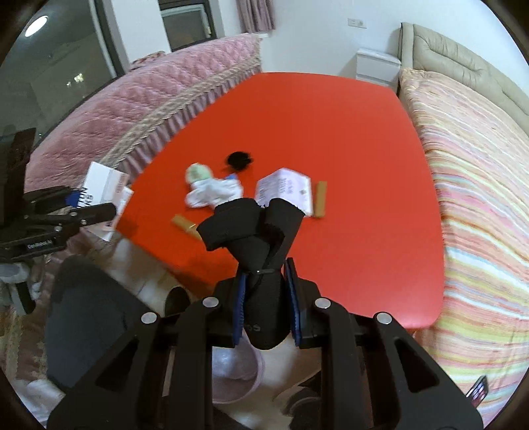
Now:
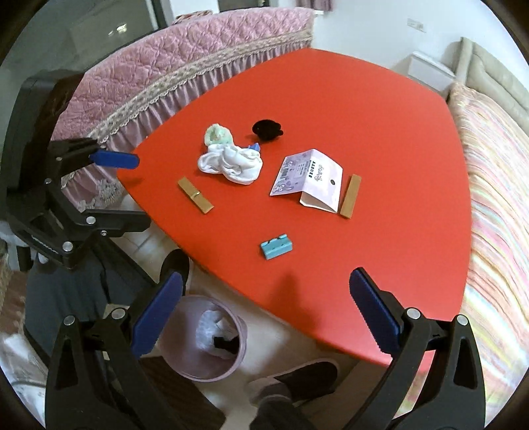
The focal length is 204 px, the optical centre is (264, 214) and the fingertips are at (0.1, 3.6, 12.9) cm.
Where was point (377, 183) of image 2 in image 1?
[341, 183]
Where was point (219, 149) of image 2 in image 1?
[203, 185]
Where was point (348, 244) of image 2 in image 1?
[326, 238]
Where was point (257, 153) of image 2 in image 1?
[235, 181]
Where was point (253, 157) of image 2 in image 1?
[232, 186]
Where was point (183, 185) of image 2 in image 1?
[176, 221]
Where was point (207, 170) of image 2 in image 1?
[196, 204]
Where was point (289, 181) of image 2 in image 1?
[266, 199]
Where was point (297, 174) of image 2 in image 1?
[272, 192]
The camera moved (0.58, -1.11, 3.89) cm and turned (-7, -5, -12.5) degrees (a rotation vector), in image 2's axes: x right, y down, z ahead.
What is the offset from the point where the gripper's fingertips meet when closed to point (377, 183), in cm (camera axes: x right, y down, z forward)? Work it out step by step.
Match in image 1: (341, 183)
Lens distortion: too large to triangulate
Estimated depth ≈ 21.7 cm
Right of the camera ≈ 13.7 cm
Down from the camera ≈ -3.8 cm
Offset = (right, down, depth) - fingertips = (13.7, -3.8, 21.7) - (0.1, 3.6, 12.9) = (13.6, -7.4, 8.8) cm
Between the fingers? no
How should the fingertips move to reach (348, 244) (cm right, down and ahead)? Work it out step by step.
Match in image 1: (326, 238)
Lens distortion: small
Without the rotation = (326, 238) rotated by (7, 5, 12.5) degrees = (341, 229)
Parallax in y = 229 - 244 = -15 px
Pixels from centre = 229 - 214 = 15 px
Depth = (focal length * move down - pixels from centre * move ahead) / parallax = (204 * (-1.11) - 15 * 3.89) / (-15) = (-226.44 - 58.35) / (-15) = -284.79 / (-15) = 19.0 cm
Right of the camera ≈ 8.3 cm
Down from the camera ≈ 2.9 cm
Offset = (right, down, depth) - fingertips = (8.3, 2.9, 19.0) - (0.1, 3.6, 12.9) = (8.2, -0.7, 6.1) cm
Between the fingers? no
